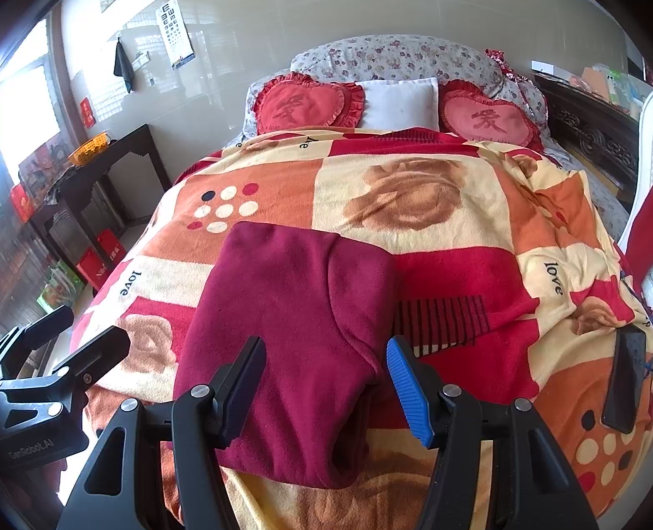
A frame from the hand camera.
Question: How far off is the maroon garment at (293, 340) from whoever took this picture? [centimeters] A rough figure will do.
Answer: Approximately 19 cm.

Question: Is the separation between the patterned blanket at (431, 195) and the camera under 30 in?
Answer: Yes.

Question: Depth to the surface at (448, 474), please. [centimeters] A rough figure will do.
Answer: About 4 cm from the camera.

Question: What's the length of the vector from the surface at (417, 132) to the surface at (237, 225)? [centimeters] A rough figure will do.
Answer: Roughly 48 cm.

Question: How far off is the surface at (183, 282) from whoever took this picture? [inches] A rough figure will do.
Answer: The surface at (183, 282) sits about 14 in away.

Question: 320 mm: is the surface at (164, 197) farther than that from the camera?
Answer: Yes.

